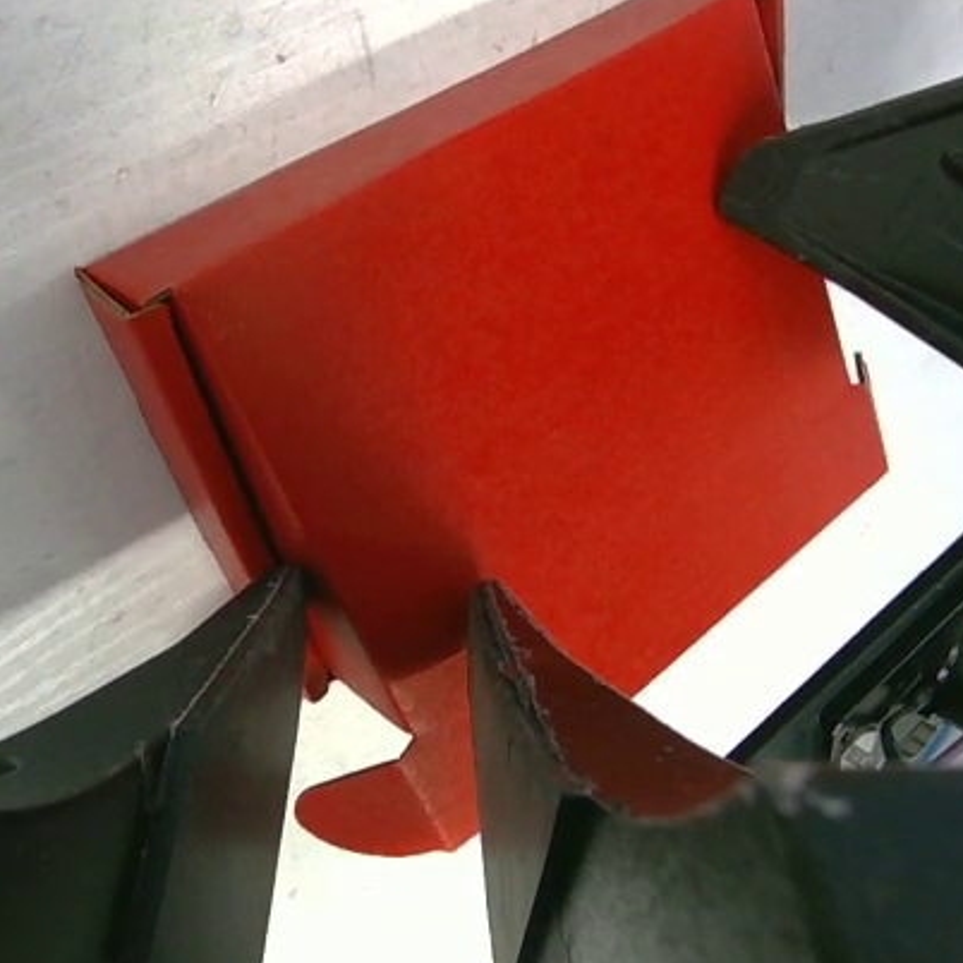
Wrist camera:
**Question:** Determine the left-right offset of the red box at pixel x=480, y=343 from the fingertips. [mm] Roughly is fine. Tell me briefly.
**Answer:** About 15 mm to the right, I think.

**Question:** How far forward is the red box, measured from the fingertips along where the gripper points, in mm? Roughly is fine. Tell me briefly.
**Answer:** About 29 mm.

